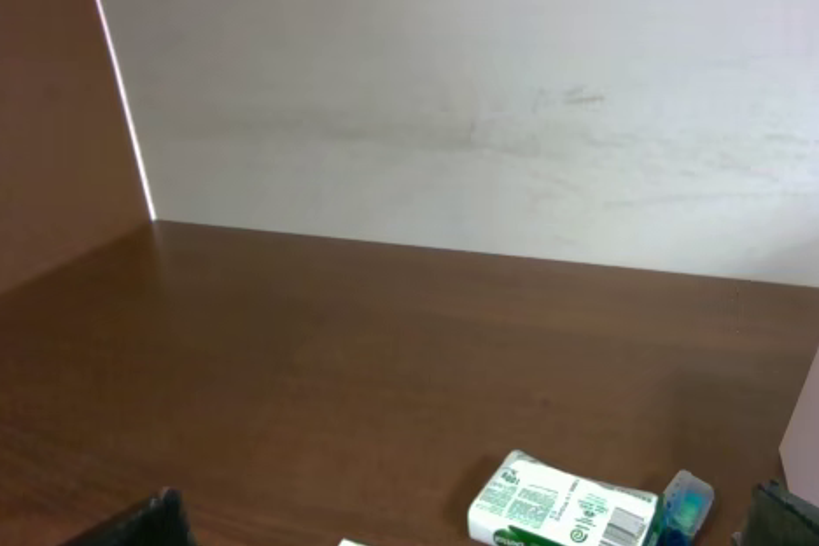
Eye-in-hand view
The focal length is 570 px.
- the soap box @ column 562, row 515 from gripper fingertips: 197mm
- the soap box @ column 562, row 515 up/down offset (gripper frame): 137mm down
